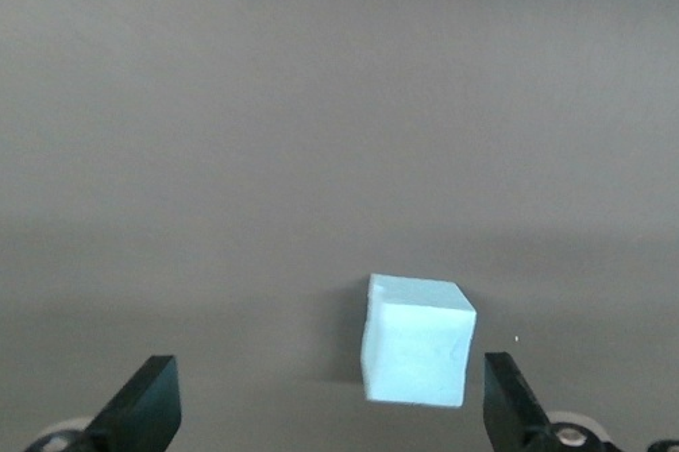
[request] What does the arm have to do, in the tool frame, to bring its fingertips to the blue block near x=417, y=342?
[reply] right: 0.040 metres; down: 0.037 metres; forward: 0.136 metres
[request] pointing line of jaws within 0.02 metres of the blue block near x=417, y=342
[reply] no
